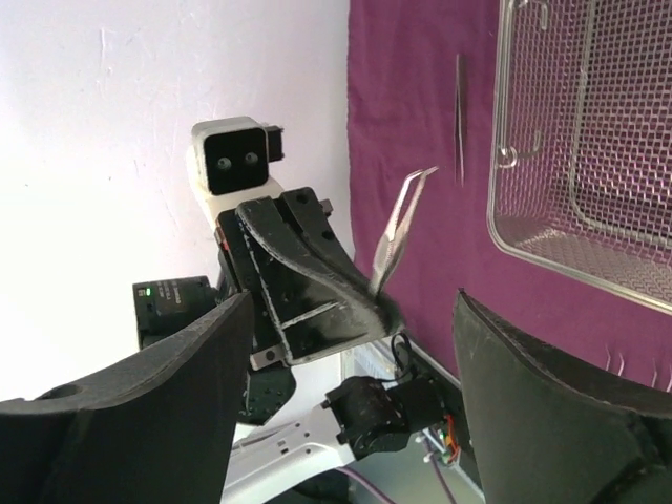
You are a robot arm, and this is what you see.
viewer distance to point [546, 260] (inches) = 12.3
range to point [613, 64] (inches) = 12.2
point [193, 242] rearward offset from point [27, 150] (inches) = 5.0
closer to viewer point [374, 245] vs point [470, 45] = point [470, 45]
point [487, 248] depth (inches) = 18.2
